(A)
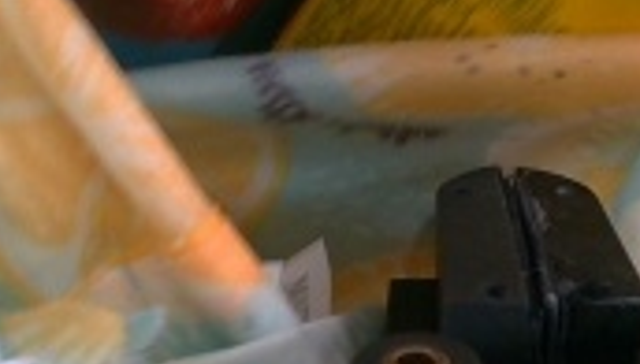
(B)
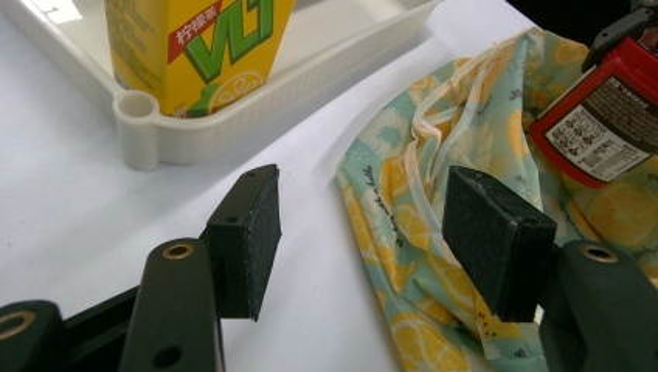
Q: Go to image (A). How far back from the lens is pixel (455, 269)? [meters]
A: 0.080
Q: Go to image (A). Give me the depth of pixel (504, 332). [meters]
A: 0.074
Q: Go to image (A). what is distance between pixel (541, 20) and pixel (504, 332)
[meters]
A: 0.040
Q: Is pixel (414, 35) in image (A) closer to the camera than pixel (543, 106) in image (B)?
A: Yes
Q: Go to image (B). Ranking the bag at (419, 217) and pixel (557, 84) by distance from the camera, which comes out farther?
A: pixel (557, 84)
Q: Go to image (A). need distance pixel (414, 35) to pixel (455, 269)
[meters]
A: 0.035
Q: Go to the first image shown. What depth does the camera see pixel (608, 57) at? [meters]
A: 0.094
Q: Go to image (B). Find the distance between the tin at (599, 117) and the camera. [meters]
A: 0.200
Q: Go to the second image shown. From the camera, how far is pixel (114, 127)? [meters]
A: 0.165
